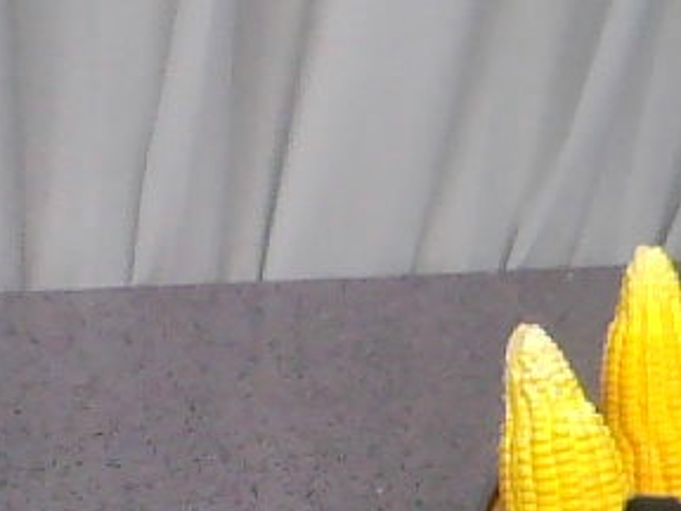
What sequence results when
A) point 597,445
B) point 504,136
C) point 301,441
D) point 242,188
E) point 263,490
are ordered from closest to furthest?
1. point 597,445
2. point 263,490
3. point 301,441
4. point 242,188
5. point 504,136

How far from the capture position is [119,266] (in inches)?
28.38

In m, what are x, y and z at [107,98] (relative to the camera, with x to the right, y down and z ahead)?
(-0.130, -0.088, 0.666)

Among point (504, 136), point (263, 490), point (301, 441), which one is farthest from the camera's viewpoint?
point (504, 136)

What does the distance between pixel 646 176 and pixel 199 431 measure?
15.44 inches

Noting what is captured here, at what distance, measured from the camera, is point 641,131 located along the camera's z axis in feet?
2.671

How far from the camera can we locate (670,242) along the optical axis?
86.1 centimetres

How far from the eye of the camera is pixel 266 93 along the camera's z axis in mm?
695

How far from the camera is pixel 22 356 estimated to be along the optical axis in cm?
64.9

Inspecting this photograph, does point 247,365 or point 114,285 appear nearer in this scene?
point 247,365

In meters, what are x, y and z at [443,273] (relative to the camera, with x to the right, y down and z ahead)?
(0.071, 0.013, 0.800)

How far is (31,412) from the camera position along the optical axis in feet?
2.002

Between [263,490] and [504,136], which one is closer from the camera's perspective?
[263,490]

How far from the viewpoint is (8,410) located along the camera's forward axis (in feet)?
1.999

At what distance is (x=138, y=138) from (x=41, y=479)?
0.209m

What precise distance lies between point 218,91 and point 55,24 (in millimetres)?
93

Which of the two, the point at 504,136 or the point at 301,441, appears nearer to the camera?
the point at 301,441

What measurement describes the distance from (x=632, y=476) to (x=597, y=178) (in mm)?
436

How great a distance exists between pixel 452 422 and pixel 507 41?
243 mm

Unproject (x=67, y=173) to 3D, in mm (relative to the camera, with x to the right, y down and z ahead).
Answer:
(-157, -47, 685)

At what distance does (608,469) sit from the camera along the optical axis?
1.203ft

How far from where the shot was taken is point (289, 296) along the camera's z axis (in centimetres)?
74.2

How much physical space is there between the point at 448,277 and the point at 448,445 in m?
0.182
